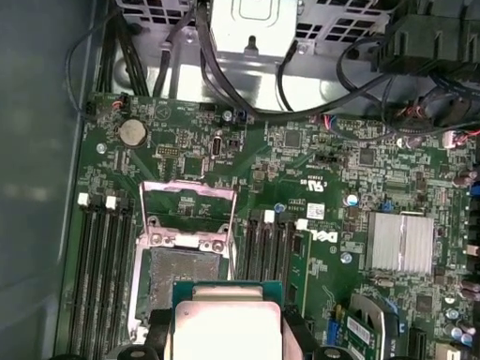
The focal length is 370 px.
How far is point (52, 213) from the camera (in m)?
0.256
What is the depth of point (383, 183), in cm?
28.4
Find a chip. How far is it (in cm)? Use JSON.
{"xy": [423, 300], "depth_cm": 27.6}
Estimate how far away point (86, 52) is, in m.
0.284
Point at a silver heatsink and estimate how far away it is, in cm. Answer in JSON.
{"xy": [399, 238], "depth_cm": 27.0}
